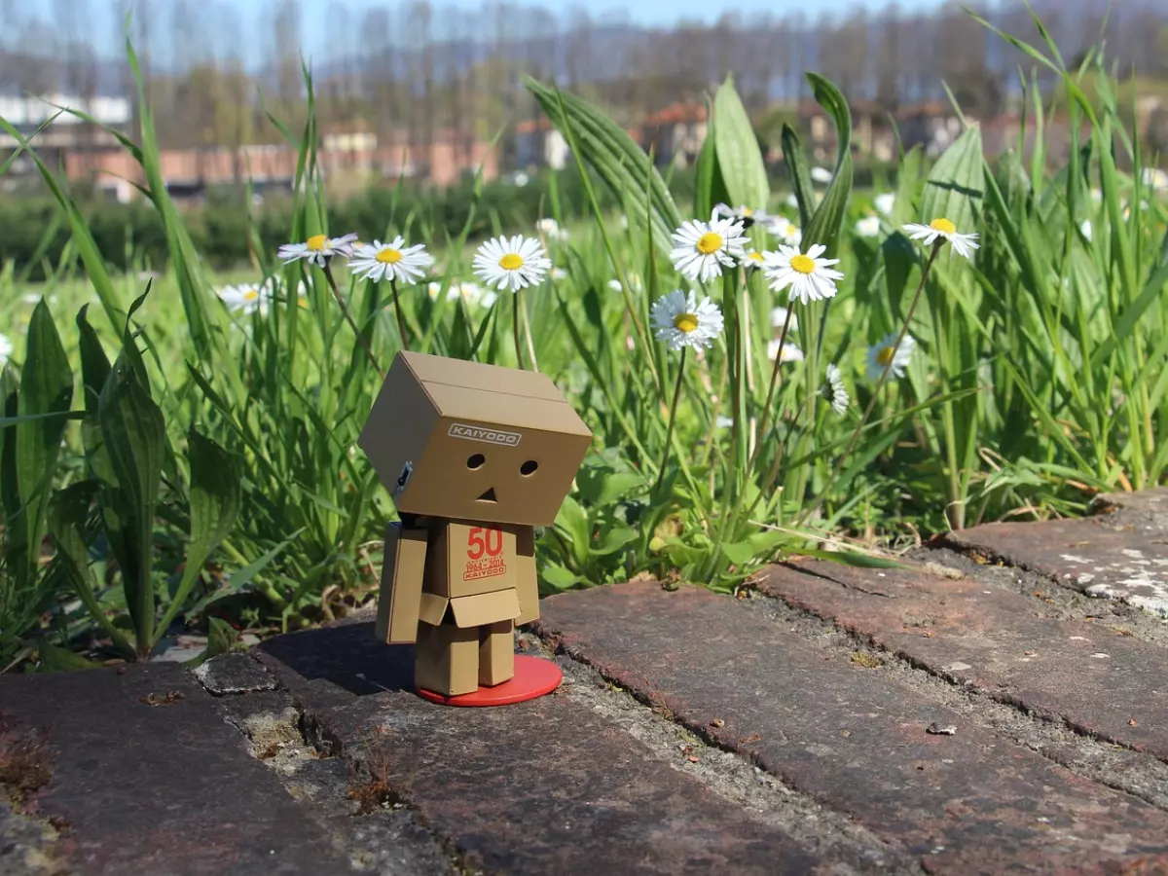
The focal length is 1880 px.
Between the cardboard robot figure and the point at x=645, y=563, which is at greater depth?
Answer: The point at x=645, y=563
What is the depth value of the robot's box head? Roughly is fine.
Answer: 0.43 metres
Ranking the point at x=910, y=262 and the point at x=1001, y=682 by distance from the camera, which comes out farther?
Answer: The point at x=910, y=262
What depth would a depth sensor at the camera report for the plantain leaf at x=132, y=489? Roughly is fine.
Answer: 0.49 metres
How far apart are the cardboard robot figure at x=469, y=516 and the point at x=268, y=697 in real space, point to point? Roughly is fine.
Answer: 0.07 metres
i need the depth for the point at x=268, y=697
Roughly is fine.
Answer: 0.45 metres
